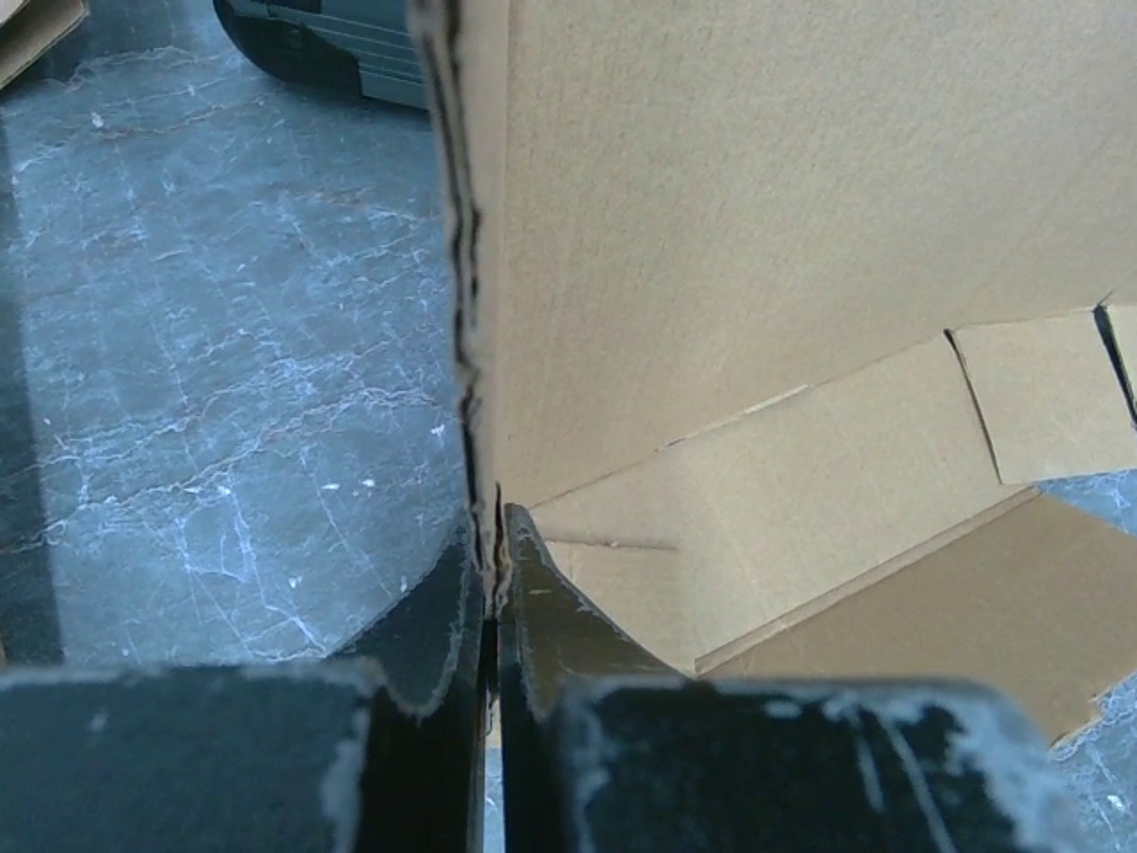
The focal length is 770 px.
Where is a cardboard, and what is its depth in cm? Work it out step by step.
Position in the image: (1038, 368)
Edge pixels: (1024, 323), (1075, 474)
Span in the image = √((1075 - 1024)² + (474 - 323)²) = 159 px
True span ≈ 5.6 cm
Distance from the camera = focal length × true span / span in the image = 770 × 5.6 / 159 = 27.1 cm
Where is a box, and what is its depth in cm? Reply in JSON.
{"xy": [828, 223], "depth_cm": 16.9}
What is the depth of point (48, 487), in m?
0.212
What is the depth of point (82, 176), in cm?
24.5
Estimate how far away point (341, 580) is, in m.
0.215
